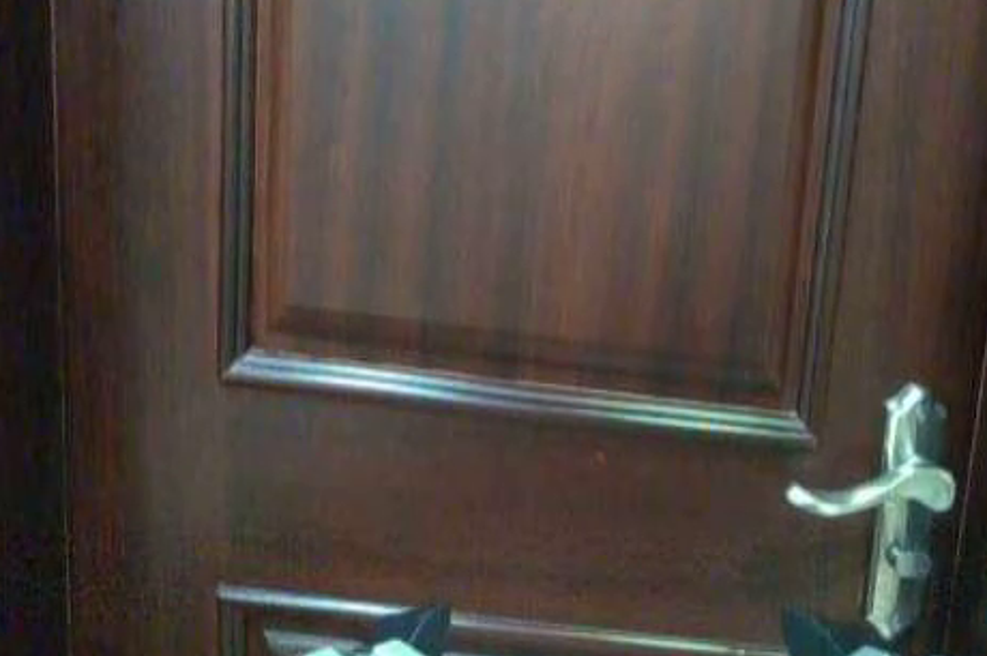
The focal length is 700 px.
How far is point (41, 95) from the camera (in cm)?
48.1
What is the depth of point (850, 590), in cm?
54.2
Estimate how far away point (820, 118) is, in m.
0.503
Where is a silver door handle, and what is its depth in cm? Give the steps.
Position in the image: (919, 481)
Endpoints: (786, 493), (953, 483)
Apparent size = √((953 - 786)² + (493 - 483)²) = 167 px
Actual size ≈ 11.7 cm
Distance = focal length × actual size / apparent size = 700 × 11.7 / 167 = 49.0 cm
